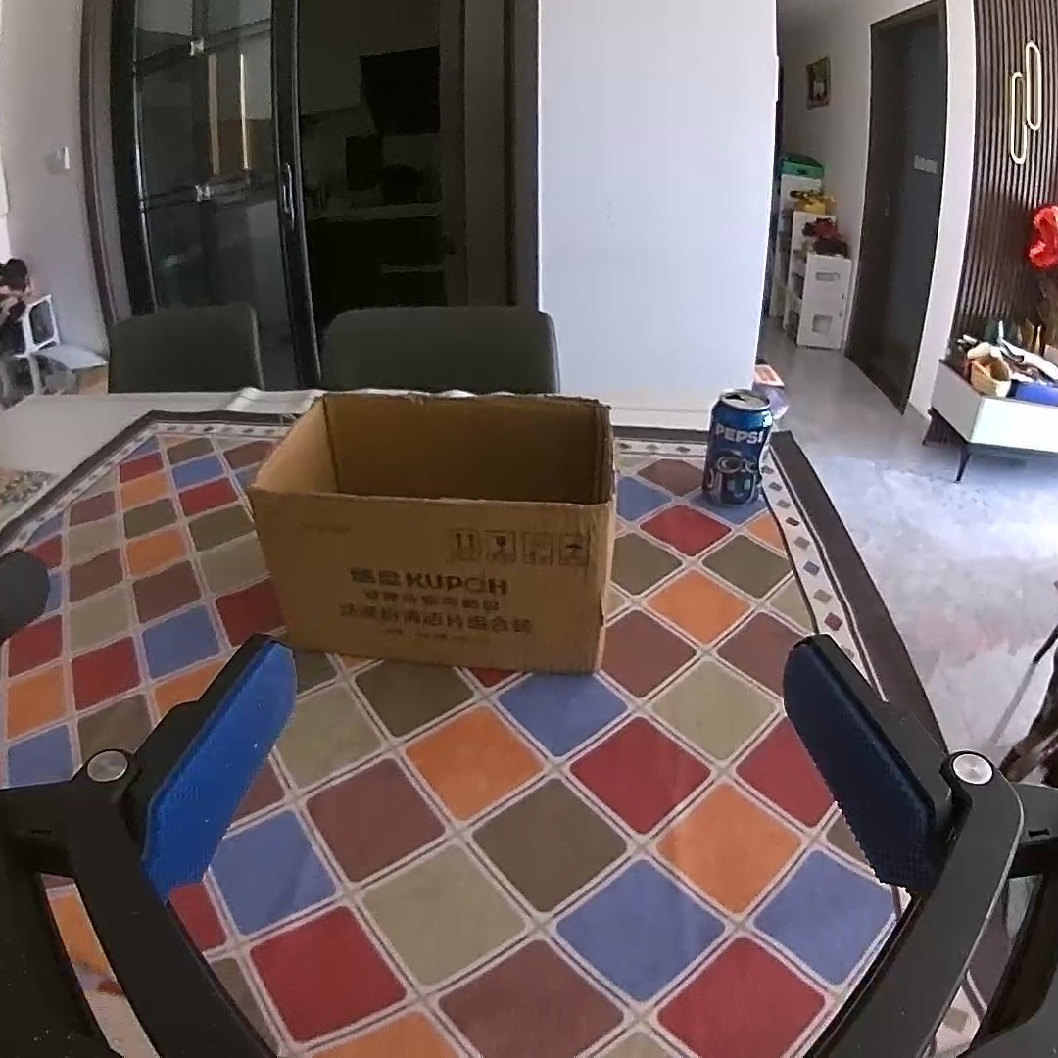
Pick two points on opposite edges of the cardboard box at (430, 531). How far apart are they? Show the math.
Physical span ~ 20.3 cm
Edges: (426, 661), (435, 397)
Apparent span = sqrt((435 - 426)**2 + (661 - 397)**2) = 264 px
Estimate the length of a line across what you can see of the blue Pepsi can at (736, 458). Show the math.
Physical span ~ 11.7 cm
Edges: (730, 505), (746, 390)
Apparent span = sqrt((746 - 730)**2 + (505 - 390)**2) = 116 px
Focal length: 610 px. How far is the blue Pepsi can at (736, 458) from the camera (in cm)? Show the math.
Depth = focal length * physical span / apparent span = 610 * 11.7 / 116 = 61.5 cm
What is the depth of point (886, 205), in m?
2.85
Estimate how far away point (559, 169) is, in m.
1.39
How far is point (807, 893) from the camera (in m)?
0.25
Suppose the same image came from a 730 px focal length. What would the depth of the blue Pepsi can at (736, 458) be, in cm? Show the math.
Depth = focal length * physical span / apparent span = 730 * 11.7 / 116 = 73.6 cm
